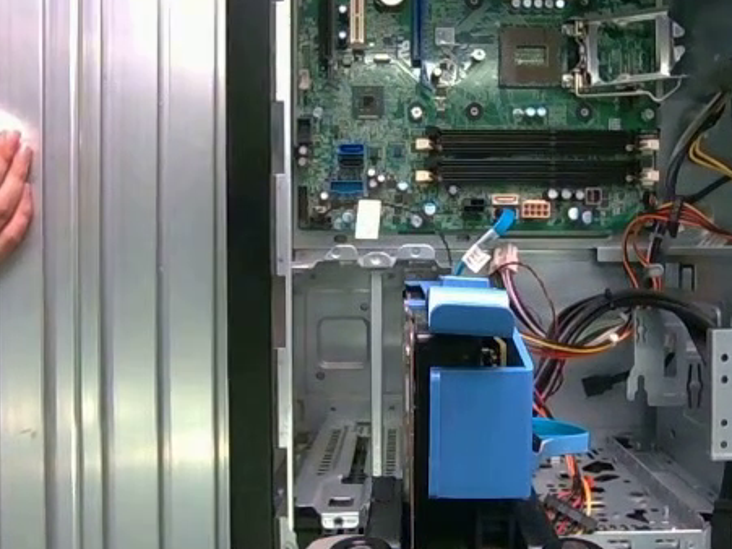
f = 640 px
The z-distance from the camera to the disk seen at (x=479, y=403) is 0.117 m.
Along the camera's viewing axis, pixel (x=562, y=25) is 0.418 m out.
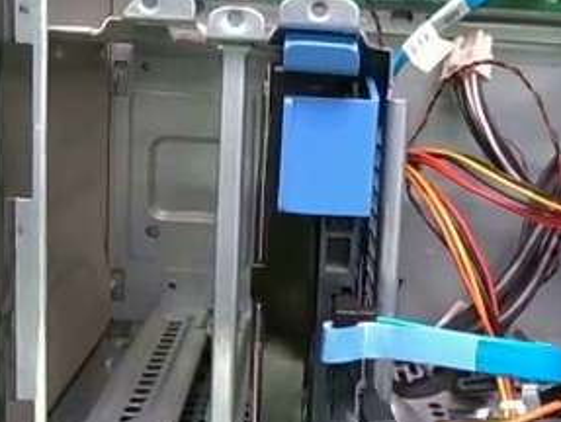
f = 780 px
The z-distance from the camera to the disk seen at (x=327, y=153) is 0.171 m.
Along the camera's viewing axis, pixel (x=382, y=241) is 0.183 m out.
